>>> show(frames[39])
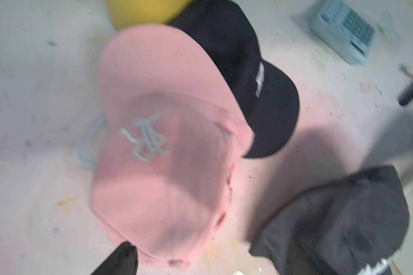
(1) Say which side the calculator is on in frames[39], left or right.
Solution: right
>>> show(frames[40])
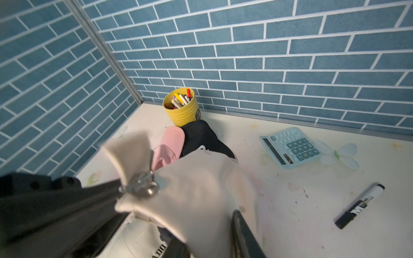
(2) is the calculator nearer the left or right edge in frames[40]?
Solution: right
